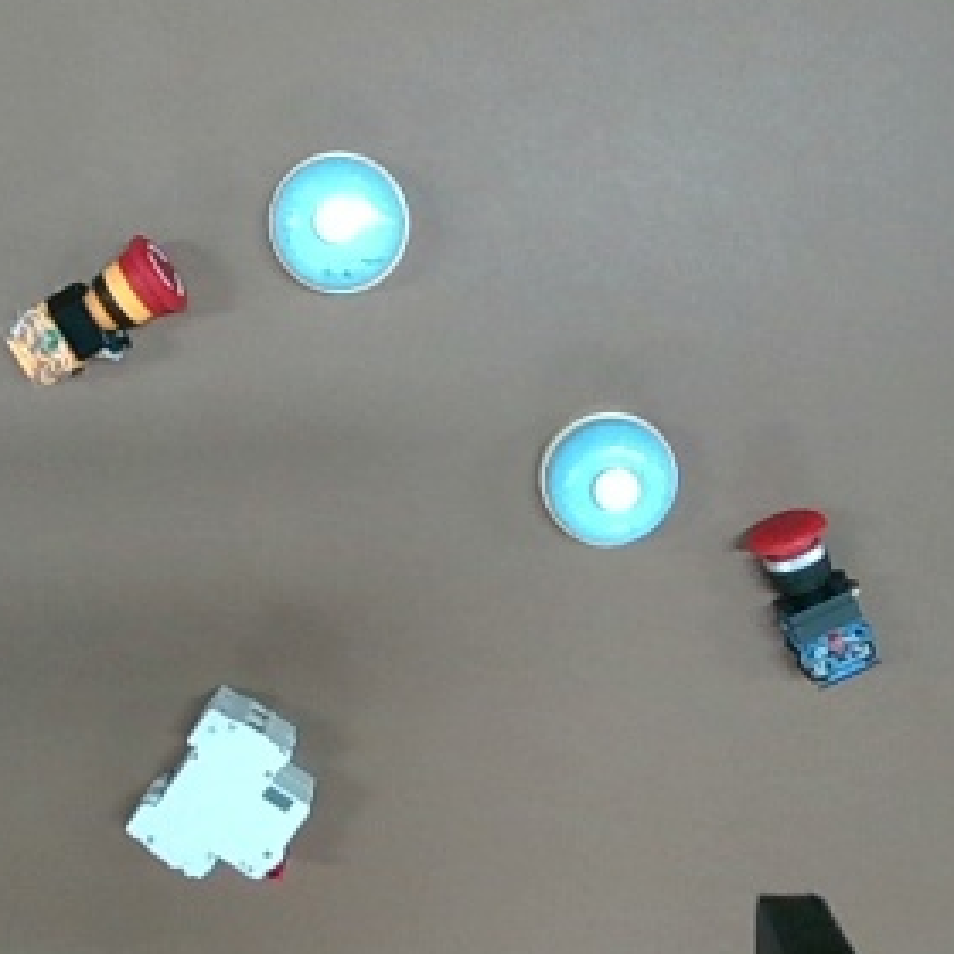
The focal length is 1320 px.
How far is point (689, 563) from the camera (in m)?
0.636
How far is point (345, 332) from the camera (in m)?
0.618
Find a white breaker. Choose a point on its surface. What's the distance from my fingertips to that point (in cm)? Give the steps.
Where the fingertips would meet: at (367, 924), depth ≈ 16.4 cm
White breaker: at (229, 805), depth ≈ 60.7 cm
Ahead = object depth - fingertip depth = 60.7 - 16.4 = 44.3 cm
Right of the fingertips ≈ -9.3 cm
Down from the fingertips ≈ 10.7 cm
Distance = sqrt(ahead^2 + right^2 + down^2) = sqrt(44.3^2 + (-9.3)^2 + 10.7^2) = 46.5 cm
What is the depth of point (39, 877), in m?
0.652
